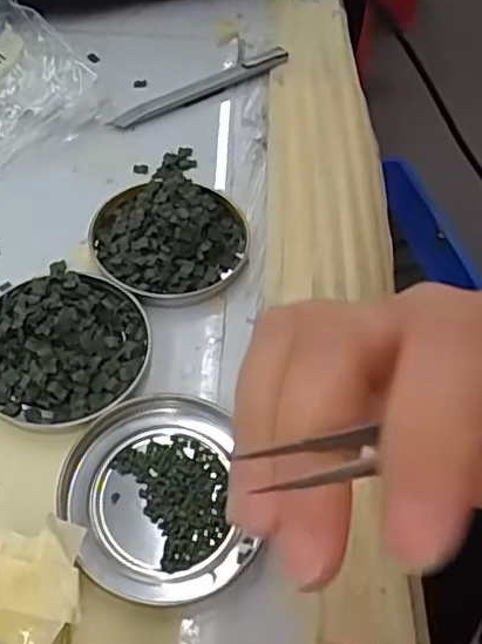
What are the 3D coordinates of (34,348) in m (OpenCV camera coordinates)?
(-0.089, 0.011, 0.278)

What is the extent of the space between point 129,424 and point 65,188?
0.503ft

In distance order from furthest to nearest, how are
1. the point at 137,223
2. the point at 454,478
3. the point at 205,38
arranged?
the point at 205,38
the point at 137,223
the point at 454,478

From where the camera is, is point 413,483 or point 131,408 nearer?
point 413,483

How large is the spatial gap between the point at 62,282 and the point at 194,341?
0.217 feet

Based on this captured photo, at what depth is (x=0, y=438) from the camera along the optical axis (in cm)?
26.9

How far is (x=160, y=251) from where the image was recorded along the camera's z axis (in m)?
0.32

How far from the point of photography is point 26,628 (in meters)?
0.20

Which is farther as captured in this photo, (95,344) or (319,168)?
(319,168)

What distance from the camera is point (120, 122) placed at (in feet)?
1.27

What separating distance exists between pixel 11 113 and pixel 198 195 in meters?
0.12

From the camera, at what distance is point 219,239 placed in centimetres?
33.2

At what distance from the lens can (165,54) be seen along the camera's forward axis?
0.45 metres

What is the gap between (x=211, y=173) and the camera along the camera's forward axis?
0.37m

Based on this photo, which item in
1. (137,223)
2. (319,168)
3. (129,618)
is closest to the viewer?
(129,618)

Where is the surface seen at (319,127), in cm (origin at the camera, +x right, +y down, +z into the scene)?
(4.7, -11.9, 39.6)

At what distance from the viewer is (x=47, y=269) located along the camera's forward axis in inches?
12.62

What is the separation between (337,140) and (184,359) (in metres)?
0.17

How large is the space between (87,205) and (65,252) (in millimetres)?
38

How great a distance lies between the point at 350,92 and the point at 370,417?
34.4 centimetres

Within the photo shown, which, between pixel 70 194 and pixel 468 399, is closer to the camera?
pixel 468 399

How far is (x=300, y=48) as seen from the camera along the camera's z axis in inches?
17.33

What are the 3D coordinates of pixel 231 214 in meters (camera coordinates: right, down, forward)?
(-0.005, -0.058, 0.347)
